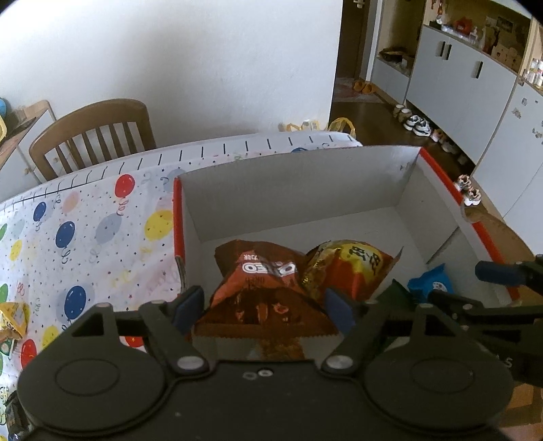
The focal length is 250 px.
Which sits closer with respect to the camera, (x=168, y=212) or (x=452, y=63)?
(x=168, y=212)

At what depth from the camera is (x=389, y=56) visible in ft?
6.21

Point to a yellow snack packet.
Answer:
(13, 315)

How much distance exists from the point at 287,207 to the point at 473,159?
6.155 feet

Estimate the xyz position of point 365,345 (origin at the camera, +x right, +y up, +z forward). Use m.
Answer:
(0.029, -0.034, 0.066)

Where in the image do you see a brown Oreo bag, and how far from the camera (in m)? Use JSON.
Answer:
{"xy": [261, 288], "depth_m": 0.137}

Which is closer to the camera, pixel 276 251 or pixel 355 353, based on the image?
pixel 355 353

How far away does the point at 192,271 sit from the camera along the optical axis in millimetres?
199

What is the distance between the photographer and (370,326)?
0.08m

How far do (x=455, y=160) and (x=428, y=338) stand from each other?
7.273 ft

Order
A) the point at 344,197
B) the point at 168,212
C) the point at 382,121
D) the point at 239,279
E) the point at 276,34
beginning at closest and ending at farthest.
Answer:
the point at 239,279 < the point at 344,197 < the point at 168,212 < the point at 276,34 < the point at 382,121

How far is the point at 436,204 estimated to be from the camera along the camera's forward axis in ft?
0.78

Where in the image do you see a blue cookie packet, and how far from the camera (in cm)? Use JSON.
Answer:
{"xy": [430, 283], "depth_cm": 21.4}

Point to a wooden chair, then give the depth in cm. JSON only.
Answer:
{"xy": [95, 126], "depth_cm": 56.9}

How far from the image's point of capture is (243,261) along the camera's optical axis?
0.506 ft

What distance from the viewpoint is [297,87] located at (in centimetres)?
97.6

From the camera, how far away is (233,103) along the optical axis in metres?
0.99

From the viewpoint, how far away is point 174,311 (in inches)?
3.98

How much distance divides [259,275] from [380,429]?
111 mm

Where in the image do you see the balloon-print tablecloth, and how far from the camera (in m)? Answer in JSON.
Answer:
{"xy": [77, 234], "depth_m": 0.305}

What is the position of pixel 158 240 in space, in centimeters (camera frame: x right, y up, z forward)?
(-13.7, -1.2, 30.0)

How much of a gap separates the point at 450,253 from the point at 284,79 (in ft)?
3.22

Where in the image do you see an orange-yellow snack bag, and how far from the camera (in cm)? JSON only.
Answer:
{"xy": [353, 267], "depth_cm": 19.4}
